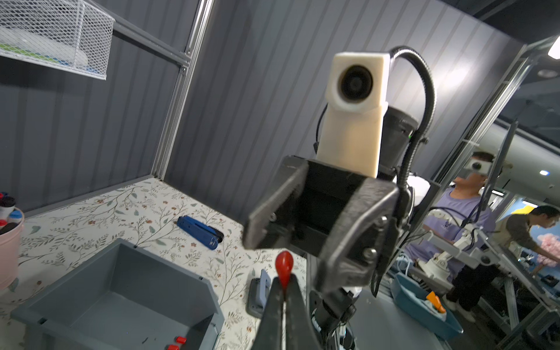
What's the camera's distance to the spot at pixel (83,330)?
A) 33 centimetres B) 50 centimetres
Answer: A) 33 centimetres
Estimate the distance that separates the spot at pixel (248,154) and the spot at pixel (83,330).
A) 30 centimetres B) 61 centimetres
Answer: B) 61 centimetres
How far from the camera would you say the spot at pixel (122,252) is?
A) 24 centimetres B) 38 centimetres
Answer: B) 38 centimetres
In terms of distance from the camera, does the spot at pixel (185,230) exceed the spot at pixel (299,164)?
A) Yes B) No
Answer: A) Yes
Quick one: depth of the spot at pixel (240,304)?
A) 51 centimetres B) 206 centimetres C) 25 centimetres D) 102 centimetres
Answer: A) 51 centimetres
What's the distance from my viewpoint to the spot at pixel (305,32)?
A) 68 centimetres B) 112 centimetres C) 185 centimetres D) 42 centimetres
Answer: A) 68 centimetres
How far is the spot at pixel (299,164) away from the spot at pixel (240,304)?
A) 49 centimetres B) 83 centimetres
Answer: A) 49 centimetres
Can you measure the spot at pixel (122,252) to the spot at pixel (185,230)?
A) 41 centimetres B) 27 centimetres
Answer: B) 27 centimetres
